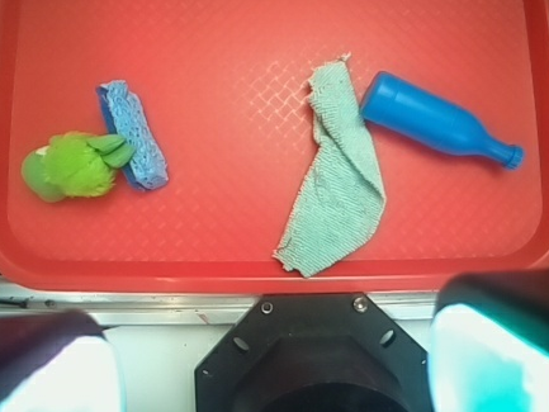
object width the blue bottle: 32 mm
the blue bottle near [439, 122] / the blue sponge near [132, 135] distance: 195 mm
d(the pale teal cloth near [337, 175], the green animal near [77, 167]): 162 mm
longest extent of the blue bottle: 117 mm
